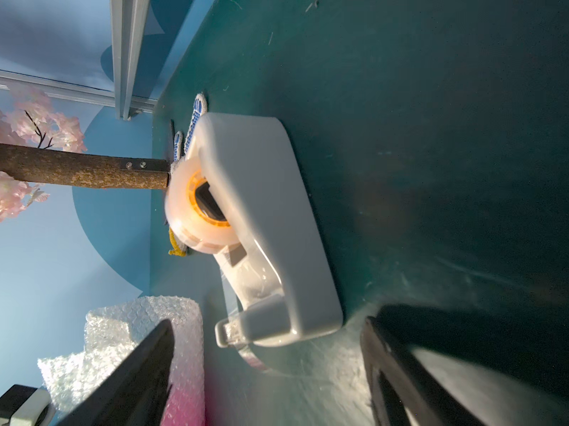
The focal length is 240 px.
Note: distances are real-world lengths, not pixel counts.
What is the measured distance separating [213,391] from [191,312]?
79 mm

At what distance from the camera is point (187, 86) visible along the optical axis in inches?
13.98

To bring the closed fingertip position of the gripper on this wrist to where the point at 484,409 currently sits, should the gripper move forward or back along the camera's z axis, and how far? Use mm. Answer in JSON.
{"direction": "back", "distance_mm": 21}

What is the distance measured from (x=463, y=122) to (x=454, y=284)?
4.6 centimetres

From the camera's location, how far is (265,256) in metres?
0.10

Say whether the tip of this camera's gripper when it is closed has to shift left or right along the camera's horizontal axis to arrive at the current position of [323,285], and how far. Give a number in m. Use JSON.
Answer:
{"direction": "right", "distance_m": 0.026}

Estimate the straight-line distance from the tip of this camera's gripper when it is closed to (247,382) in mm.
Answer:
122

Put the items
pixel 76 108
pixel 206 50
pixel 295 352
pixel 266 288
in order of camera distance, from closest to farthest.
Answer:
pixel 266 288
pixel 295 352
pixel 206 50
pixel 76 108

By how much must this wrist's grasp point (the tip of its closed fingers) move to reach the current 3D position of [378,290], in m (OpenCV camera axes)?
(0.046, -0.019, 0.004)

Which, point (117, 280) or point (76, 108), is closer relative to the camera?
point (76, 108)

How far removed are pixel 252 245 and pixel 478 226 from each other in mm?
77

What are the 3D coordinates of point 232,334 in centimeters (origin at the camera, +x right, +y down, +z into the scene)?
(-2.4, 5.0, 10.6)

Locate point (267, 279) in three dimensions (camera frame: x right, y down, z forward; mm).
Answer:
(-8, 27, 106)

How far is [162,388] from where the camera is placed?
0.278 ft

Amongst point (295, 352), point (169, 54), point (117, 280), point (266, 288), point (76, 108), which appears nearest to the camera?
point (266, 288)

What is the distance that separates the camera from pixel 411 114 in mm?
90

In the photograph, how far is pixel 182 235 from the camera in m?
0.11

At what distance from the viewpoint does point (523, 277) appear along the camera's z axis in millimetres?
69

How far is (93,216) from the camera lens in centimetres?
66.3

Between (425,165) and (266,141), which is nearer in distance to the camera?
(425,165)

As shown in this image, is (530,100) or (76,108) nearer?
(530,100)

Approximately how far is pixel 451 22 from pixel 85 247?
879mm

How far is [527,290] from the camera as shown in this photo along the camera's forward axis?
0.224 ft

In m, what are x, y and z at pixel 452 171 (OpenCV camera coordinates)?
(0.052, -0.012, 0.081)

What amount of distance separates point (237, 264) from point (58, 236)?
79.5cm

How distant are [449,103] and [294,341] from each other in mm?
97

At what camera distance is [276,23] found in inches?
6.22
